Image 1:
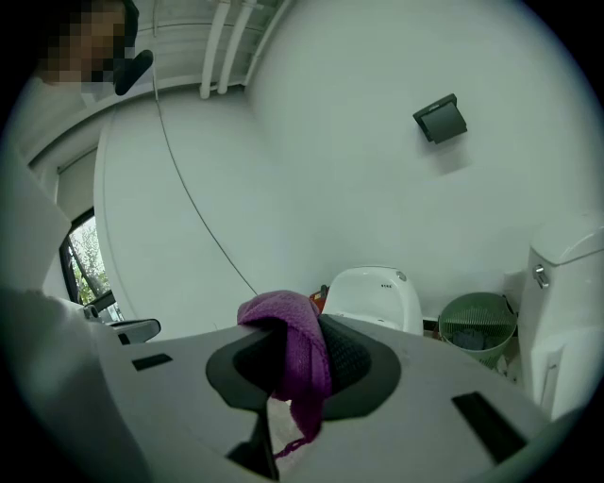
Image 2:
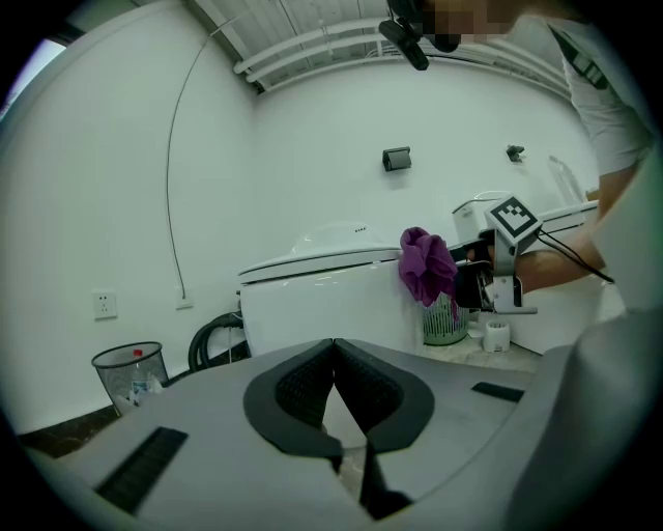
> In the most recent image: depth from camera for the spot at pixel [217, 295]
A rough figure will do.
72 cm
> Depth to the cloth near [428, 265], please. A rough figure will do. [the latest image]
20 cm
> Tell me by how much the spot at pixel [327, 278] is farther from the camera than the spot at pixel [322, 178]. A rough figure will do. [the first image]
36 cm
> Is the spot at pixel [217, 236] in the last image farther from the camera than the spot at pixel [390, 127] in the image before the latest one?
Yes
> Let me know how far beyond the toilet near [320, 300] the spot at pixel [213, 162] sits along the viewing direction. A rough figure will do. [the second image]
59 cm
